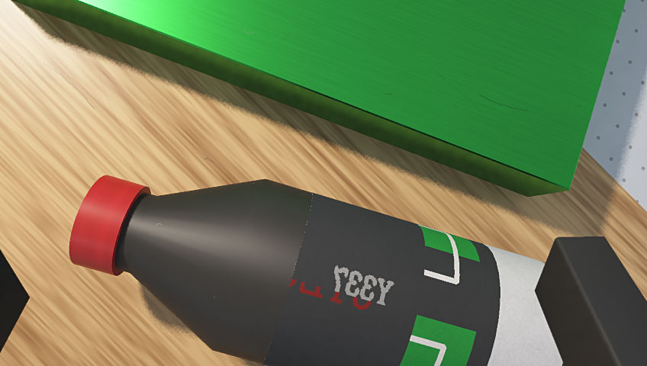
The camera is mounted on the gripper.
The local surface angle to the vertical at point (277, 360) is 34 deg.
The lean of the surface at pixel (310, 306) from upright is 79 deg.
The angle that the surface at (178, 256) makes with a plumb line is 64 deg.
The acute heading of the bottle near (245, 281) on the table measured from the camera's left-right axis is 16 deg.
